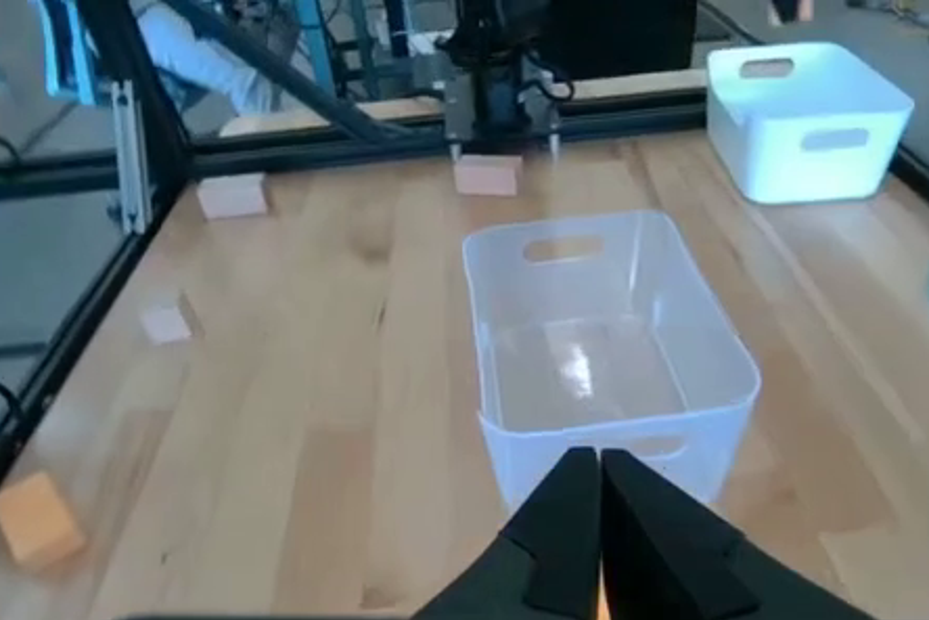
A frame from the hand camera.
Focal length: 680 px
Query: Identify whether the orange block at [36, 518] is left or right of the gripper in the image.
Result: Left, I think.
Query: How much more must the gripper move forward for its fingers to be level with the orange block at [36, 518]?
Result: Roughly 8.8 inches.
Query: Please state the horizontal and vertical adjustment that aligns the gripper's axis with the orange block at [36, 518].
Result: Move 11.2 inches to the left and 5.9 inches down.
